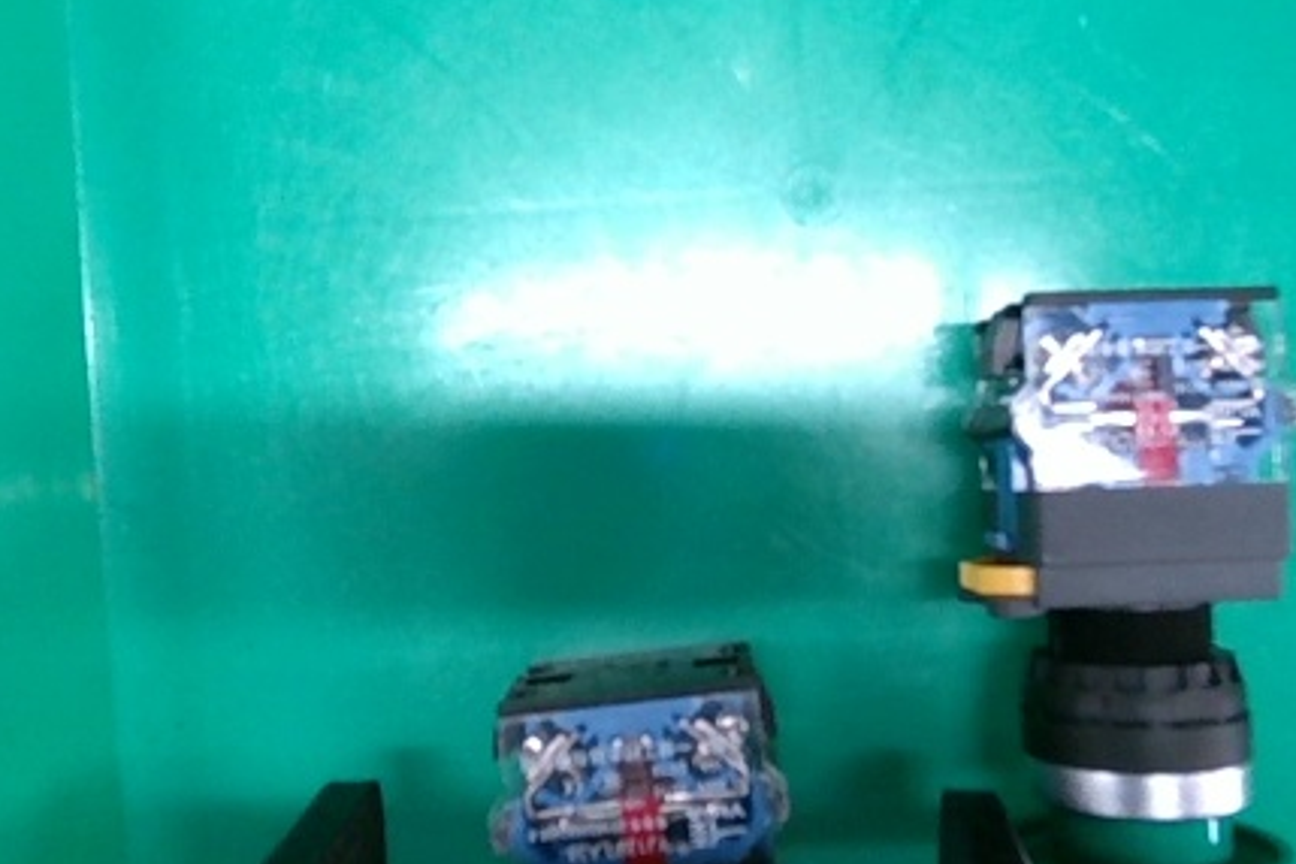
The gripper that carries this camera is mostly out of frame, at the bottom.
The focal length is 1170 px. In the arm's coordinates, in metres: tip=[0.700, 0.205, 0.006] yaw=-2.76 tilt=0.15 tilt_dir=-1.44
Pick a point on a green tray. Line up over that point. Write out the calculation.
Green tray: pixel (433, 149)
Going straight down, the gripper lands at: (671, 838)
Offset right in the picture ≈ -0.032 m
Offset up in the picture ≈ 0.099 m
Picture right, in the arm's axes = (cos(yaw), sin(yaw)) = (cos(-2.76), sin(-2.76)) = (-0.928, -0.372)
Picture up, in the arm's axes = (-sin(yaw), cos(yaw)) = (0.372, -0.928)
Move = offset right * picture right + offset up * picture up = -0.032 * (-0.928, -0.372) + 0.099 * (0.372, -0.928) = (0.067, -0.080) m
Target = tip + move = (0.700, 0.205) + (0.067, -0.080) = (0.767, 0.125) m
Distance to move = sqrt(0.067^2 + (-0.080)^2) = 0.104 m
Lined up before the move (within 0.02 m)? 0.104 >= 0.02, so no
